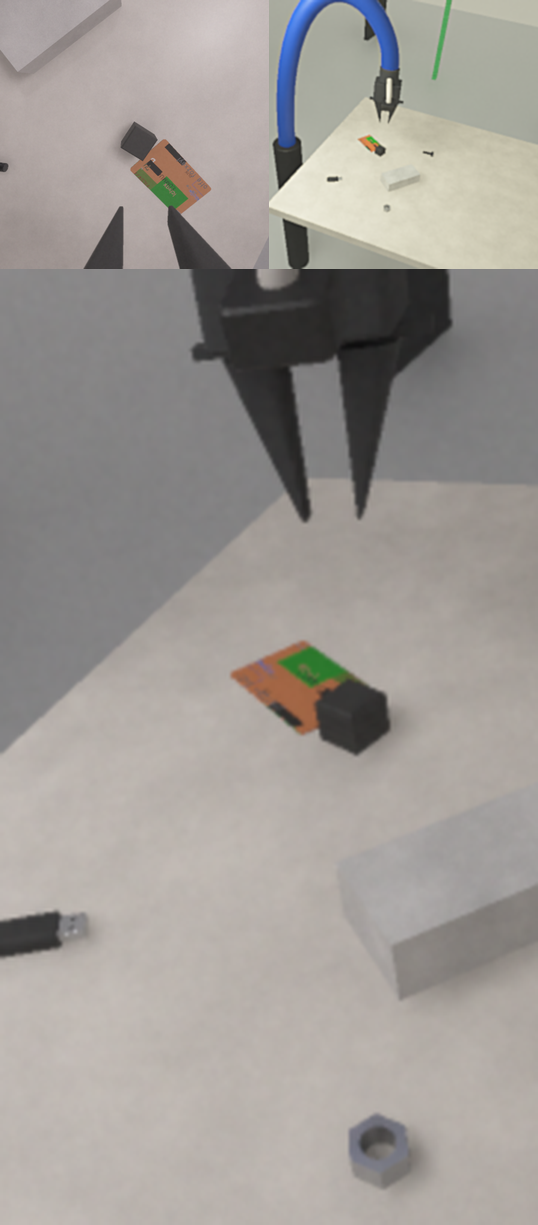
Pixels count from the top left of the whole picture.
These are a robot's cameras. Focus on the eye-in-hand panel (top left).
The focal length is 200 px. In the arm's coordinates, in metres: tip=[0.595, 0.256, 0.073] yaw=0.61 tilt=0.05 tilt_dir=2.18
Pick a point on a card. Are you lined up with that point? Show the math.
Card: pixel (170, 177)
Spot straight below the gripper: (136, 156)
Error right in the image ≈ 0.041 m
Error up in the image ≈ -0.035 m
Image right, in the arm's axes = (cos(yaw), sin(yaw)) = (cos(0.61), sin(0.61)) = (0.820, 0.573)
Image up, in the arm's axes = (-sin(yaw), cos(yaw)) = (-0.573, 0.820)
Move = error right * image right + error up * image up = 0.041 * (0.820, 0.573) + (-0.035) * (-0.573, 0.820) = (0.054, -0.005) m
New position = tip + move = (0.595, 0.256) + (0.054, -0.005) = (0.649, 0.251) m
Distance to move = sqrt(0.054^2 + (-0.005)^2) = 0.054 m
Lined up (within 0.02 m)? 0.054 >= 0.02, so no
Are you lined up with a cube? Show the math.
Cube: pixel (138, 141)
Spot straight below the gripper: (136, 156)
Error right in the image ≈ 0.002 m
Error up in the image ≈ 0.015 m
Image right, in the arm's axes = (cos(yaw), sin(yaw)) = (cos(0.61), sin(0.61)) = (0.820, 0.573)
Image up, in the arm's axes = (-sin(yaw), cos(yaw)) = (-0.573, 0.820)
Move = error right * image right + error up * image up = 0.002 * (0.820, 0.573) + 0.015 * (-0.573, 0.820) = (-0.007, 0.013) m
New position = tip + move = (0.595, 0.256) + (-0.007, 0.013) = (0.588, 0.269) m
Distance to move = sqrt((-0.007)^2 + 0.013^2) = 0.015 m
Lined up (within 0.02 m)? 0.015 < 0.02, so yes
